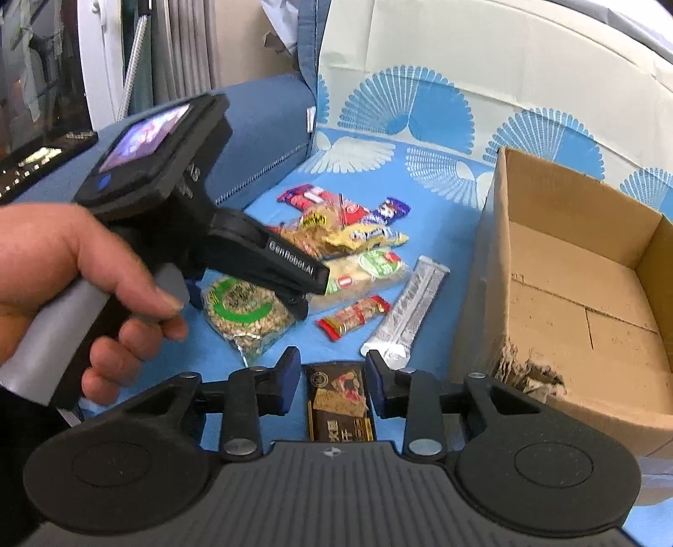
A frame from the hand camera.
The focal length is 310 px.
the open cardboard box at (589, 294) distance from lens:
28.4 cm
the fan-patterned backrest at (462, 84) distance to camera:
47.4 cm
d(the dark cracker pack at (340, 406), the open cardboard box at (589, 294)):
31.9 cm
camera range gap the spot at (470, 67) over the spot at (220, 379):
20.8 cm
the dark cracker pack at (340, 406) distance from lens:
21.3 cm
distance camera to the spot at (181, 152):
12.9 cm
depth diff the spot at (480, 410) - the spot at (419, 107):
-46.1 cm
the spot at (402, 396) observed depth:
9.0 cm
